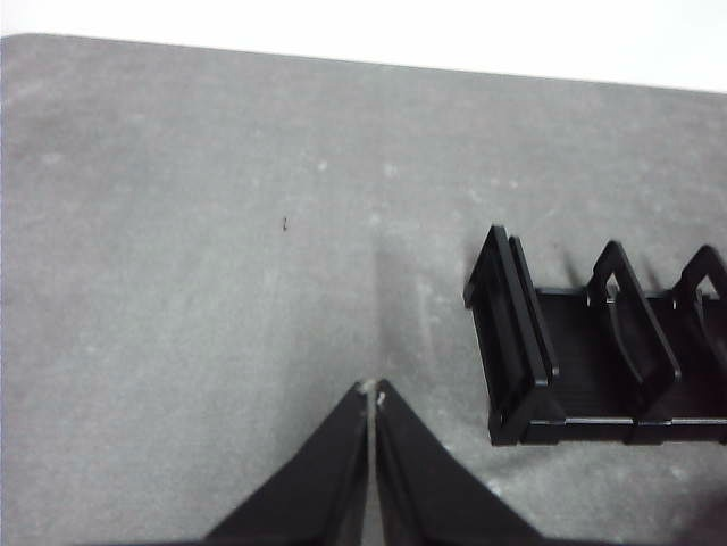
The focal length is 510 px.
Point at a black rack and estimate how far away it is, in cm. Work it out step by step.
Position in the image: (599, 361)
Endpoints: (595, 264), (595, 439)
Span in the image = 439 - 264 = 175 px
Physical span ≈ 12.4 cm
Depth = focal length * physical span / span in the image = 510 * 12.4 / 175 = 36.1 cm
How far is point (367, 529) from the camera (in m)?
0.287
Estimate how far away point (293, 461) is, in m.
0.086
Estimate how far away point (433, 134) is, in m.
0.539
